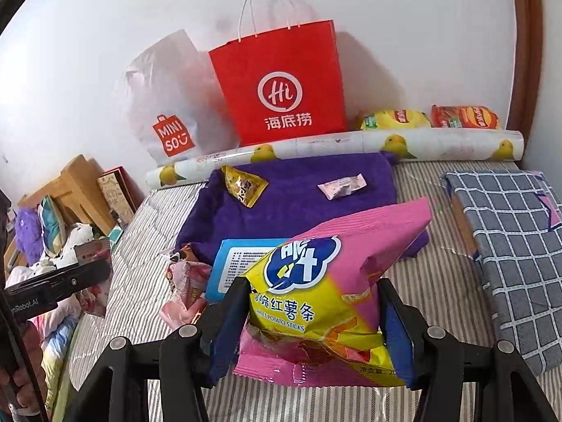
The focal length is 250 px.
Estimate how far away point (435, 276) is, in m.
0.295
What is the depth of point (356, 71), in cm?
48.5
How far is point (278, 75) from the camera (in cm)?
39.6
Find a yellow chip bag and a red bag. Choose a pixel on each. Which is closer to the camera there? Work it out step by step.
Yellow chip bag: pixel (245, 186), depth ≈ 44.3 cm
Red bag: pixel (278, 77), depth ≈ 39.9 cm
Comparison: 39.9 < 44.3
Closer to the camera: red bag
